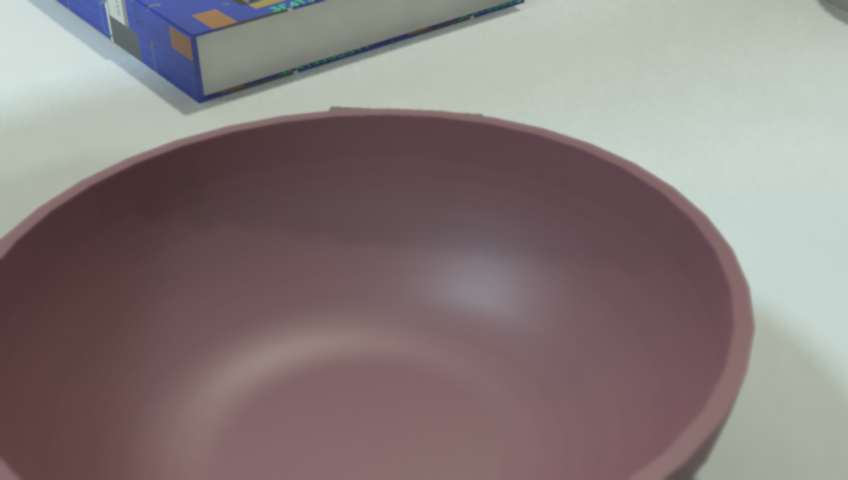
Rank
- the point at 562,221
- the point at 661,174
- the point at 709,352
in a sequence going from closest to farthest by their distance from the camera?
the point at 709,352 < the point at 562,221 < the point at 661,174

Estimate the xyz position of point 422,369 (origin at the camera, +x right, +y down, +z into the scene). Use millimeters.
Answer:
(0, 25, 234)

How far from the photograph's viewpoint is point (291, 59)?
364 mm

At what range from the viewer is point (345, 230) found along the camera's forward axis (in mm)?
250

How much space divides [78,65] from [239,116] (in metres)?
0.07

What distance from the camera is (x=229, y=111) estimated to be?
1.128ft

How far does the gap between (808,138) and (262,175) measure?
0.16 m

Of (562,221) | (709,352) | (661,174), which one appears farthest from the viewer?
(661,174)

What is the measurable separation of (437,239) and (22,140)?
0.14 meters

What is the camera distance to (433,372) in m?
0.23

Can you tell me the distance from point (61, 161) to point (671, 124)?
167 mm

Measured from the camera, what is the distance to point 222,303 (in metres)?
0.24

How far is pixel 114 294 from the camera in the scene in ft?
0.74

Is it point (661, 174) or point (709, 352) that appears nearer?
point (709, 352)

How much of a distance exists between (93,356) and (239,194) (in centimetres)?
4.7

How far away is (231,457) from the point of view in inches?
8.42

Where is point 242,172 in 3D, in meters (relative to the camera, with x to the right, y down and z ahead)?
(-0.037, -0.014, 0.245)

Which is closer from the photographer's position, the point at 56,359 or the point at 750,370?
the point at 56,359

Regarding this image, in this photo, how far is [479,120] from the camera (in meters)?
0.24

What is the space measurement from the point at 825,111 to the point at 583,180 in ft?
0.43

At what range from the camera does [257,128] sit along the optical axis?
243mm

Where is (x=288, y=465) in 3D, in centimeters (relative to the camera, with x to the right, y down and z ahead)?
(-2.4, 4.0, 21.2)
